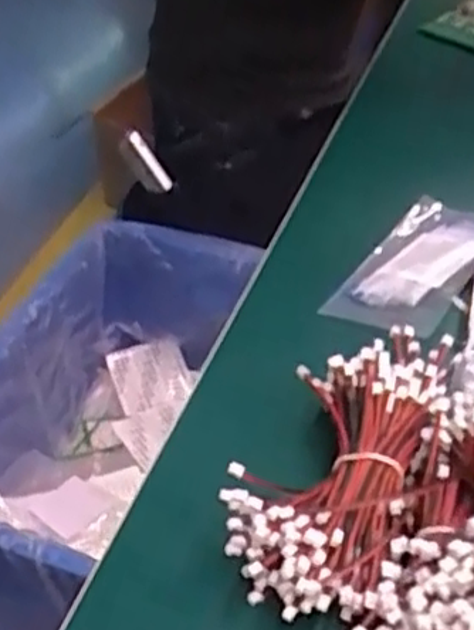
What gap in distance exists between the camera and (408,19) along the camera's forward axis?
2.757ft

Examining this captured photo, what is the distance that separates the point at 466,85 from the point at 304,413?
1.530 feet

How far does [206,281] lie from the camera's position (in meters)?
0.875

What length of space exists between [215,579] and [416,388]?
0.490 ft

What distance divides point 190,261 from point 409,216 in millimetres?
289

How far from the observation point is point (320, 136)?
930 mm

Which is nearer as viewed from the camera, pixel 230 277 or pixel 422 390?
pixel 422 390

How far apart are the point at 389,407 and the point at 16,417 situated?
444mm

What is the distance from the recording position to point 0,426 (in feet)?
2.538

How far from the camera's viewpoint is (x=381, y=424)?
0.456m

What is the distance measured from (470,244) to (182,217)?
0.451m

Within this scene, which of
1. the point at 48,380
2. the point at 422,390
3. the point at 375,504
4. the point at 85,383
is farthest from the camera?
the point at 85,383

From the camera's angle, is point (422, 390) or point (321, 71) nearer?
point (422, 390)

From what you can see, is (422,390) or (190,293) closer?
(422,390)

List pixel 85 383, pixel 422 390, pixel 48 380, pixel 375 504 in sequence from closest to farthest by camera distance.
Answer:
1. pixel 375 504
2. pixel 422 390
3. pixel 48 380
4. pixel 85 383

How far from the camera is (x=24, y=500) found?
0.802 m

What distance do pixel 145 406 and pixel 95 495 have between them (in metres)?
0.143

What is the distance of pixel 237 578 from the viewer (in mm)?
426

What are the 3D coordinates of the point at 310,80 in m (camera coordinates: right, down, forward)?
(0.073, -0.233, 0.884)

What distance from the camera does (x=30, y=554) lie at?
0.615 m

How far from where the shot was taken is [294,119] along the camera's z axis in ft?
3.056

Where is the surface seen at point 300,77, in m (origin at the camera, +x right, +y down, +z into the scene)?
(0.063, -0.237, 0.888)

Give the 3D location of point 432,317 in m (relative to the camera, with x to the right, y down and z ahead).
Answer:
(0.125, 0.002, 0.548)
